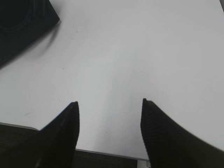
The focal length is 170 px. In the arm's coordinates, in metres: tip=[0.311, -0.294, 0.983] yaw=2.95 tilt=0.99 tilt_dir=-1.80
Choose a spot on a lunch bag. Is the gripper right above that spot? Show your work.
Lunch bag: pixel (24, 24)
Going straight down, the gripper lands at: (102, 156)
Offset right in the picture ≈ -0.172 m
Offset up in the picture ≈ 0.254 m
Picture right, in the arm's axes = (cos(yaw), sin(yaw)) = (cos(2.95), sin(2.95)) = (-0.982, 0.190)
Picture up, in the arm's axes = (-sin(yaw), cos(yaw)) = (-0.190, -0.982)
Move = offset right · picture right + offset up · picture up = -0.172 · (-0.982, 0.190) + 0.254 · (-0.190, -0.982) = (0.121, -0.282) m
Goal = tip + move = (0.311, -0.294) + (0.121, -0.282) = (0.432, -0.576) m
Length of the move = √(0.121² + (-0.282)²) = 0.307 m
Lined up (within 0.02 m)? 0.307 ≥ 0.02, so no
